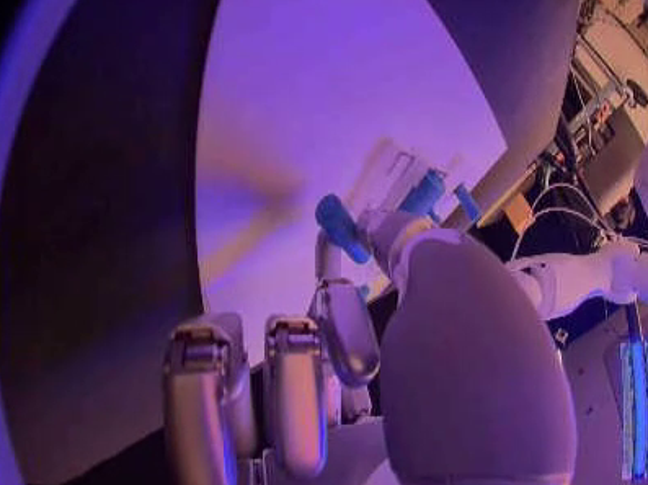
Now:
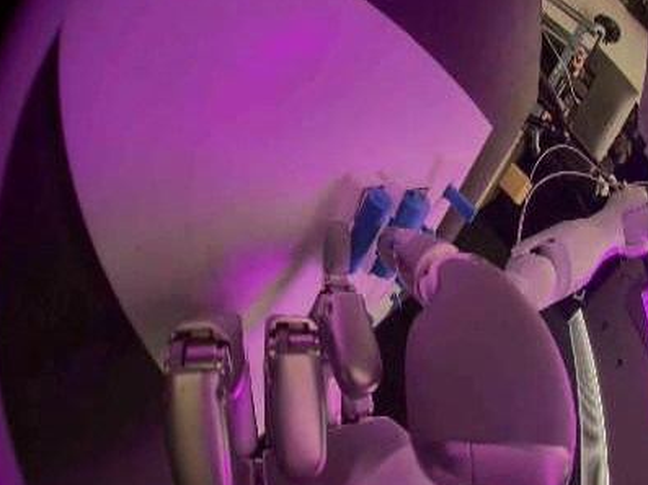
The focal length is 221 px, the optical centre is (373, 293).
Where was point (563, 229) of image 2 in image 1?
[556, 258]
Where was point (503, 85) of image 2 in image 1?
[524, 112]
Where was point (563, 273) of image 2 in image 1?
[549, 298]
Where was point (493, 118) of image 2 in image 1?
[509, 139]
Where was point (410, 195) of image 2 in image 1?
[431, 174]
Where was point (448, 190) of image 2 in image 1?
[459, 188]
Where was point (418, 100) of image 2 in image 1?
[453, 100]
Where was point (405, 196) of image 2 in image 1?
[428, 174]
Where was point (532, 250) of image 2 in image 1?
[523, 269]
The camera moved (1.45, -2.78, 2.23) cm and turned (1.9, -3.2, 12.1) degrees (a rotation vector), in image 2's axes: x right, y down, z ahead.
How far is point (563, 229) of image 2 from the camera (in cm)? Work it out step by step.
Match in image 1: (556, 258)
Lens distortion: too large to triangulate
Estimated depth ≈ 31.8 cm
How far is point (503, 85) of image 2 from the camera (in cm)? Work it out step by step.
Match in image 1: (524, 112)
Lens distortion: too large to triangulate
Estimated depth ≈ 19.9 cm
